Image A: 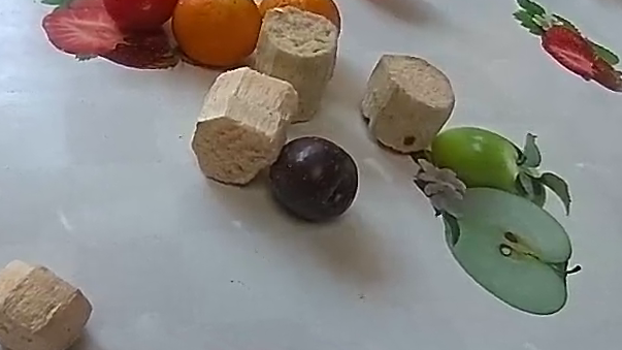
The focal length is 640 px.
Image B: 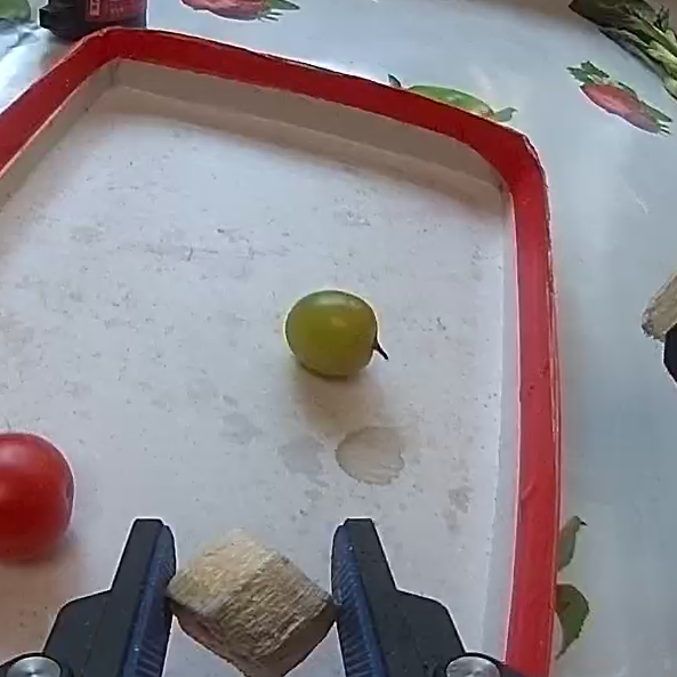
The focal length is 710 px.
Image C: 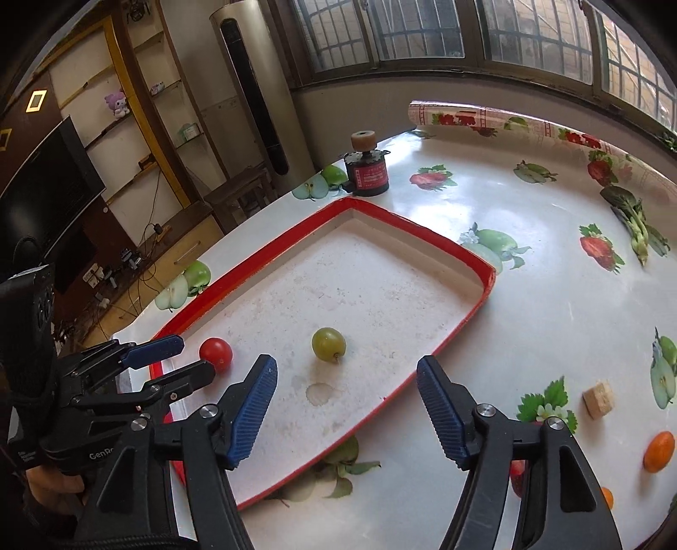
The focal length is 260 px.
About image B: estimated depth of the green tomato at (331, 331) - 205 millimeters
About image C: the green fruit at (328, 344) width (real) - 27 millimeters
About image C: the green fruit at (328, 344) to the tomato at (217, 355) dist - 101 millimeters
